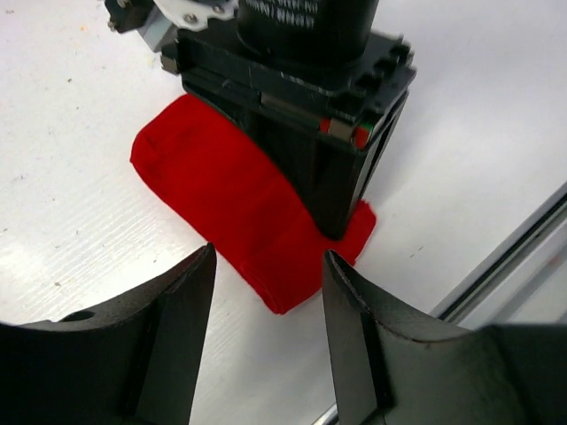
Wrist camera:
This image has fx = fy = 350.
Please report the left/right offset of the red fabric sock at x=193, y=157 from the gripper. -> 5.4 cm left
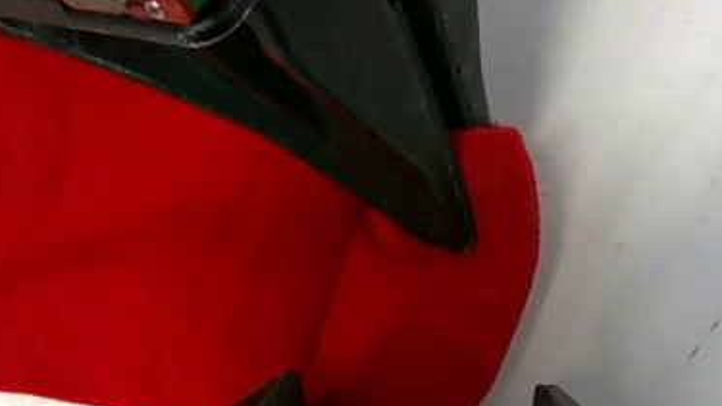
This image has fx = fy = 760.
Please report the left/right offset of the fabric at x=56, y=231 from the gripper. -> 8.4 cm left
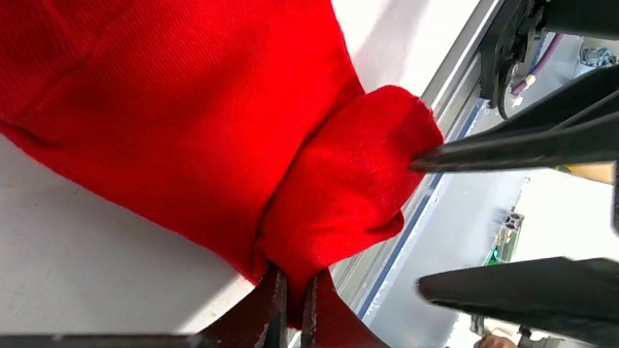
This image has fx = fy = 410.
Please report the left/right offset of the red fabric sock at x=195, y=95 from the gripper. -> 2.3 cm left
